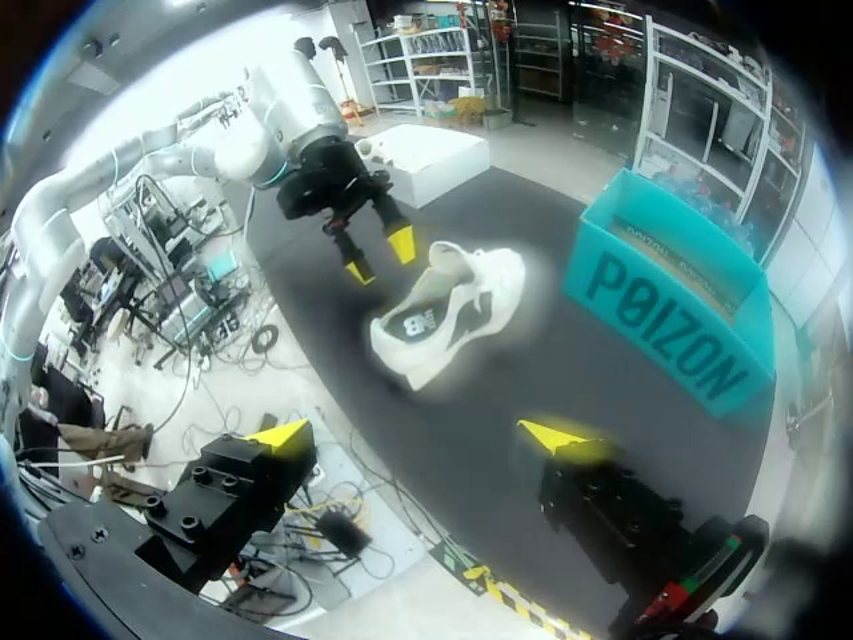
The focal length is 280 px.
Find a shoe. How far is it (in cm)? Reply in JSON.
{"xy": [463, 300], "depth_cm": 35.6}
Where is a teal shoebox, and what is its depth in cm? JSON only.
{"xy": [656, 270], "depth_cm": 26.2}
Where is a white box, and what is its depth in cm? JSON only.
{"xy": [433, 150], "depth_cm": 70.7}
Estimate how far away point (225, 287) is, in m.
1.733
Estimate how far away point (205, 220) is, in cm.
272.0
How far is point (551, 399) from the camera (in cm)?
35.4
